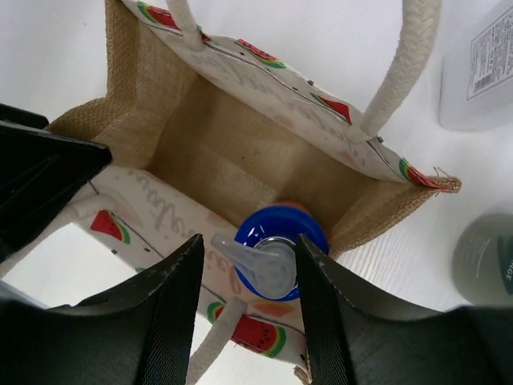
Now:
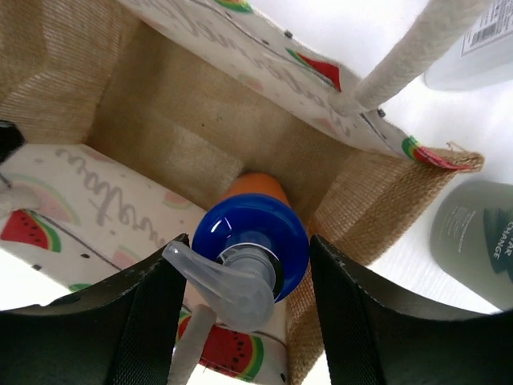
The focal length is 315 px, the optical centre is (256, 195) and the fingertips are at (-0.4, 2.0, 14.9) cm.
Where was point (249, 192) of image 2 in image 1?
[279, 205]
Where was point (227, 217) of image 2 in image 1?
[261, 224]
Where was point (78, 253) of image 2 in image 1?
[141, 247]
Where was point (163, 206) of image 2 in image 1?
[206, 223]
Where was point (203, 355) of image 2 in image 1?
[234, 335]
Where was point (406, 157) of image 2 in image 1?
[405, 179]
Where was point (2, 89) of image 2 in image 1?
[103, 122]
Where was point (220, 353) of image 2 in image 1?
[249, 335]
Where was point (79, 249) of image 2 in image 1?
[143, 244]
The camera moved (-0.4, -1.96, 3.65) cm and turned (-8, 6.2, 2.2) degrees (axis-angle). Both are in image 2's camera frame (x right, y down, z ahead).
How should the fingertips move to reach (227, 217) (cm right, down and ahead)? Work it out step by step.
Same point in image 1: (261, 224)
Lens distortion: small
Without the rotation = (261, 224) rotated by (8, -6.2, -2.2) degrees = (227, 180)
Disparity in y = 180 - 217 = -37 px
Pixels from centre = 180 - 195 = -15 px
Depth = (focal length × move down - pixels from centre × move ahead) / disparity = (315 × (-1.96) - (-15) × 3.65) / (-37) = (-617.4 - (-54.75)) / (-37) = -562.65 / (-37) = 15.2 cm
Right of the camera = (x - centre x) × depth / focal length = (227 - 256) × 15.2 / 315 = -1.4 cm
Down from the camera = (y - centre y) × depth / focal length = (217 - 195) × 15.2 / 315 = 1.1 cm
Offset = (right, down, depth) - fingertips = (-1.4, 1.1, 15.2) - (-0.4, 2.0, 14.9) = (-1.0, -0.9, 0.3) cm
If I closed now, would that point be between the fingertips? maybe
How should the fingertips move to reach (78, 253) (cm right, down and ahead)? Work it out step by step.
Same point in image 1: (141, 247)
Lens distortion: small
Without the rotation = (141, 247) rotated by (8, -6.2, -2.2) degrees = (104, 209)
Disparity in y = 209 - 253 = -44 px
Pixels from centre = 209 - 195 = 14 px
Depth = (focal length × move down - pixels from centre × move ahead) / disparity = (315 × (-1.96) - 14 × 3.65) / (-44) = (-617.4 - 51.1) / (-44) = -668.5 / (-44) = 15.2 cm
Right of the camera = (x - centre x) × depth / focal length = (78 - 256) × 15.2 / 315 = -8.6 cm
Down from the camera = (y - centre y) × depth / focal length = (253 - 195) × 15.2 / 315 = 2.8 cm
Offset = (right, down, depth) - fingertips = (-8.6, 2.8, 15.2) - (-0.4, 2.0, 14.9) = (-8.2, 0.8, 0.3) cm
If I closed now, would that point be between the fingertips? no
